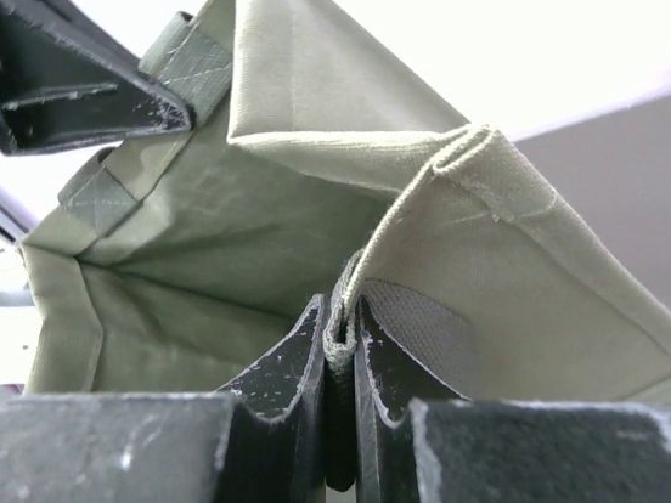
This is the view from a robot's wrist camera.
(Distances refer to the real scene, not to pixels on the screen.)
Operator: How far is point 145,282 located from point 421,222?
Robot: about 0.231 meters
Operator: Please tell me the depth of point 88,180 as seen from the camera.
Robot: about 0.261 meters
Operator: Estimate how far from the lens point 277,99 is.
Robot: about 0.165 meters
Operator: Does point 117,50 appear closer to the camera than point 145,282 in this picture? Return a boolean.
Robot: true
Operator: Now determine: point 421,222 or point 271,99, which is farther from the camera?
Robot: point 271,99
